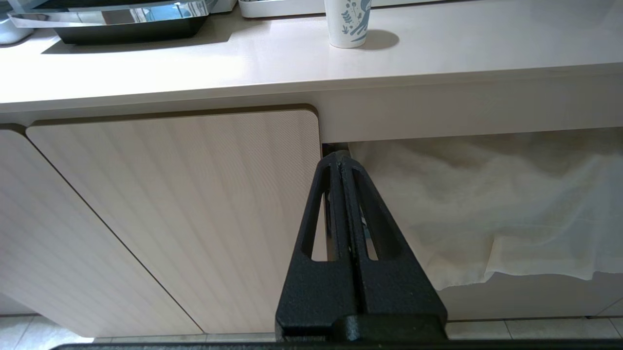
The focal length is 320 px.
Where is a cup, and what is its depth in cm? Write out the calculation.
Location: (349, 34)
Edges: (327, 24), (368, 24)
Apparent span = 368 − 327 = 41 px
Real span ≈ 5.4 cm
Distance from the camera = focal length × real span ÷ apparent span = 320 × 5.4 ÷ 41 = 42.1 cm
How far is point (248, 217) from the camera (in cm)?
56.7
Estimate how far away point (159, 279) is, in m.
0.738
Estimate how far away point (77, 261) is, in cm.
67.9
